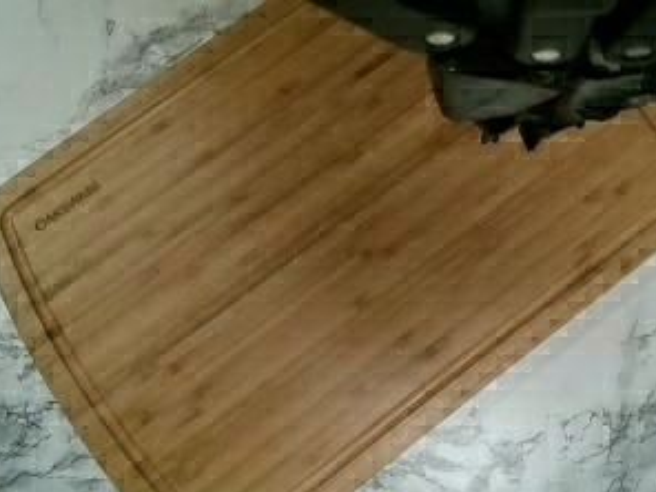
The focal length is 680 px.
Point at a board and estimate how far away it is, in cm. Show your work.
Position in the image: (333, 289)
Edges: (203, 45), (468, 398)
Apparent size = sqrt((468 - 203)^2 + (398 - 45)^2) = 441 px
Actual size ≈ 29.4 cm
Depth = focal length * actual size / apparent size = 680 * 29.4 / 441 = 45.3 cm
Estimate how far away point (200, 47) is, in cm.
46.9
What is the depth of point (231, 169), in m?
0.449
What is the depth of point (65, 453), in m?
0.424
